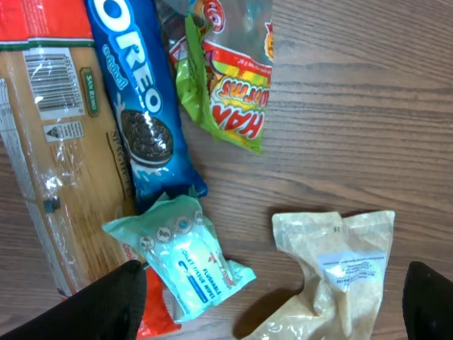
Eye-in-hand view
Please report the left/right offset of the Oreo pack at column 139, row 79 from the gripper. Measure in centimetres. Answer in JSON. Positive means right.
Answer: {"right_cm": -9.4}
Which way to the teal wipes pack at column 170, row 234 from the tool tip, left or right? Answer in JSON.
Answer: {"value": "left"}
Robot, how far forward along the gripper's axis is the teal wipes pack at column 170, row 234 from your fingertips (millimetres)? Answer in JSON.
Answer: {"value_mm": 121}
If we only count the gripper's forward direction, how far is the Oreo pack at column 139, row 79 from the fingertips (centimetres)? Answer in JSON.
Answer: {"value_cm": 15.6}
